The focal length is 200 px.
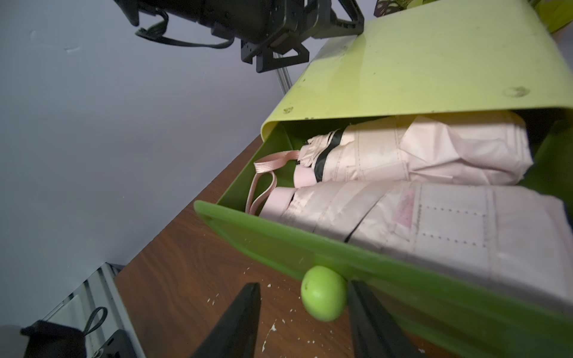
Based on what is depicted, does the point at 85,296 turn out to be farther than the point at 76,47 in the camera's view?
Yes

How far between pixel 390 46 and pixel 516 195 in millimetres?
161

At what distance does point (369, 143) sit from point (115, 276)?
0.588 meters

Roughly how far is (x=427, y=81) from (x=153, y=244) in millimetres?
582

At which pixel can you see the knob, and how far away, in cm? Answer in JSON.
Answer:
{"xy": [324, 297], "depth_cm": 10.0}

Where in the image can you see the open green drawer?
(278, 238)

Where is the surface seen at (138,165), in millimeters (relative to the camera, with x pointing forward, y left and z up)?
(476, 373, 32)

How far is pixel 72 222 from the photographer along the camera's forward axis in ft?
1.384

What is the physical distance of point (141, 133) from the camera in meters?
0.465

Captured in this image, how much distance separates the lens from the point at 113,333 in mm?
344

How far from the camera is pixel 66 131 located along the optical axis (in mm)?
379

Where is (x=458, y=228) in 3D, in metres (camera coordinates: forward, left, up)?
(0.090, -0.074, -0.020)

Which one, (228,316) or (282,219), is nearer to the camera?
(228,316)

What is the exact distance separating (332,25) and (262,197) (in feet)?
0.581

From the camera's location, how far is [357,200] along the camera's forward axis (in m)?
0.121

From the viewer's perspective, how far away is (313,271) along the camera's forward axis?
0.356ft

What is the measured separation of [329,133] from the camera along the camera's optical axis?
0.178 m

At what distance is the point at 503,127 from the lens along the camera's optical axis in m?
0.108

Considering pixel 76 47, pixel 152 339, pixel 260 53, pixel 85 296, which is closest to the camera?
pixel 260 53
